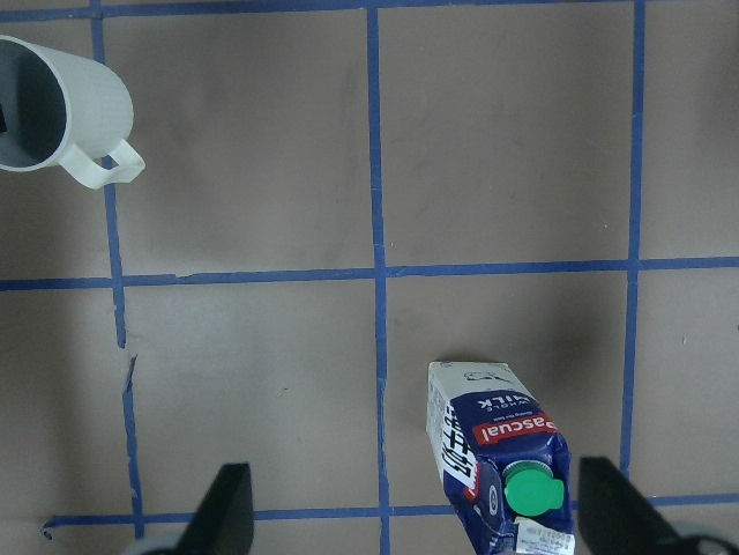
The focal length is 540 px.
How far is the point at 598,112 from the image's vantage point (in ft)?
1.585

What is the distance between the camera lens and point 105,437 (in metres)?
0.521

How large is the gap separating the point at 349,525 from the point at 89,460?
10.35 inches

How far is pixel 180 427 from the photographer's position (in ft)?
1.706

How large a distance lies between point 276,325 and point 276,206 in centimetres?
11.1

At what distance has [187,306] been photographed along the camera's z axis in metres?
0.504

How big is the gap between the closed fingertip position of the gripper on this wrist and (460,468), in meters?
0.252

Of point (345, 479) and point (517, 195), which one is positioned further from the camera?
point (345, 479)

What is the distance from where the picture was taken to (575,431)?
20.64 inches

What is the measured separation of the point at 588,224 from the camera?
1.630 ft

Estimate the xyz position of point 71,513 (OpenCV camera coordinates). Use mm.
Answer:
(-299, 235, 531)

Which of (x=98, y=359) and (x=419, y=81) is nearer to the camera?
(x=419, y=81)

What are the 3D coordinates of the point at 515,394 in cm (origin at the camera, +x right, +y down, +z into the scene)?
(10.6, 8.6, 39.5)

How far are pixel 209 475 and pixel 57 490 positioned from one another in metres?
0.153

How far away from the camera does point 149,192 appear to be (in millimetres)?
489

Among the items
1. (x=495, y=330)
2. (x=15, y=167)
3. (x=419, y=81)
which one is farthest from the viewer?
(x=495, y=330)

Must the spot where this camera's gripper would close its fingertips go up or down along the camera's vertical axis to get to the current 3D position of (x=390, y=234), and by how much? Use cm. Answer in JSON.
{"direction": "up", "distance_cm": 9.8}

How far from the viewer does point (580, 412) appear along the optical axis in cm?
52.2

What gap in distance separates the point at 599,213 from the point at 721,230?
0.116 meters

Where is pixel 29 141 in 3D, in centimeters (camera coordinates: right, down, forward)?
(-25.6, -10.1, 40.0)

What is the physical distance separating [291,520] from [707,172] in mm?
516

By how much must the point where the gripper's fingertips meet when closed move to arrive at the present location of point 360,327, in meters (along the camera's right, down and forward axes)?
(-0.022, -0.010, 0.348)

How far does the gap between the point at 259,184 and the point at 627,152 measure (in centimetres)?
33.6

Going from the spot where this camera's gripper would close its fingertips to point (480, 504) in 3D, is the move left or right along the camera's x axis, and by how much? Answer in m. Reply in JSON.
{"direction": "right", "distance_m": 0.061}

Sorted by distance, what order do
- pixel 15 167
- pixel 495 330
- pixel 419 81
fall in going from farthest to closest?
pixel 495 330 > pixel 419 81 > pixel 15 167

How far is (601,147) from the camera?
0.487 meters

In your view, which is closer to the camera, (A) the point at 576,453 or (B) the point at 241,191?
(B) the point at 241,191
